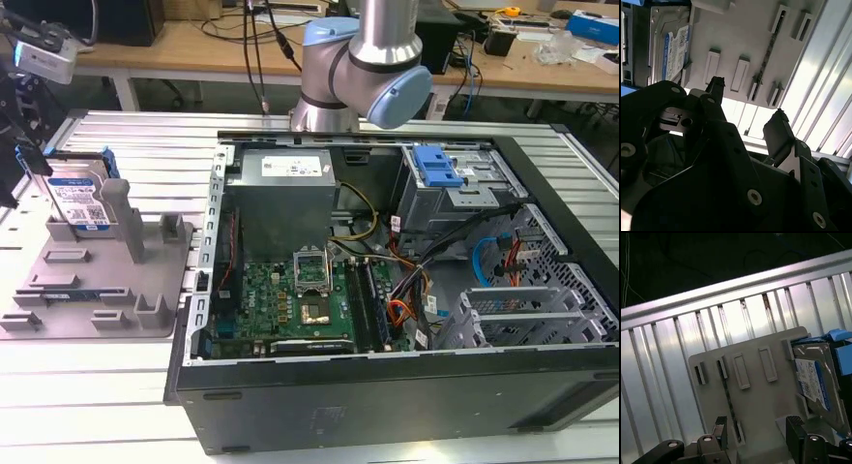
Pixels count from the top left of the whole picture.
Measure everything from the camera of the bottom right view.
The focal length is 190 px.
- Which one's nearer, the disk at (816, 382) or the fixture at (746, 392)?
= disk
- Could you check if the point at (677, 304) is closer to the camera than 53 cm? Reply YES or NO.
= YES
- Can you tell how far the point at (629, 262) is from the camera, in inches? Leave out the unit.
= 47.3
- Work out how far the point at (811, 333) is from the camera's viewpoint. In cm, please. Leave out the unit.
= 32.8
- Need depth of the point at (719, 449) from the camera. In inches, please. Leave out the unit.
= 4.0
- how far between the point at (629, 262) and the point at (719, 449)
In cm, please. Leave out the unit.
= 140.8
